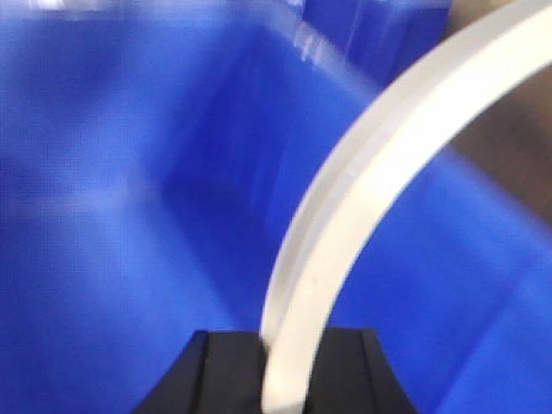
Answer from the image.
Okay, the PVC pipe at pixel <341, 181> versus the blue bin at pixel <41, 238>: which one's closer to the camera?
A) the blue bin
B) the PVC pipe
B

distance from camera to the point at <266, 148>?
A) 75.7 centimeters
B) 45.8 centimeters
B

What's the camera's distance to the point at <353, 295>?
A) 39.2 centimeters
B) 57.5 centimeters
A

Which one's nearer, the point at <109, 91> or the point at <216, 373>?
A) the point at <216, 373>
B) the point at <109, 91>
A

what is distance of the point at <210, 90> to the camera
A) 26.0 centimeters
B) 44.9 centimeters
B

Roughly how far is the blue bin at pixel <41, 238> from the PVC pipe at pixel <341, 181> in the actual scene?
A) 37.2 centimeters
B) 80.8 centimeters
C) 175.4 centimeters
A

